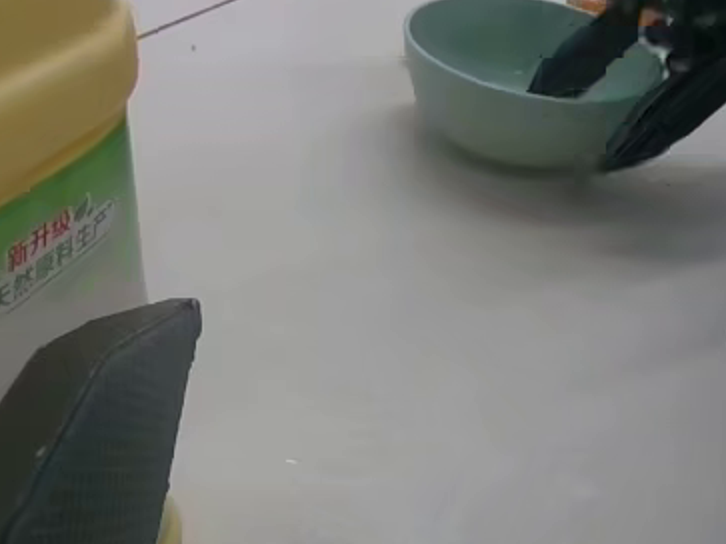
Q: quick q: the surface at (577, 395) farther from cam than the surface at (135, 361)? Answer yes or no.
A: yes
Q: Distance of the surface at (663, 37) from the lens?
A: 34.0 cm
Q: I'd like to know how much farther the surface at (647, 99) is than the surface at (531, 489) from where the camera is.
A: 9.1 cm
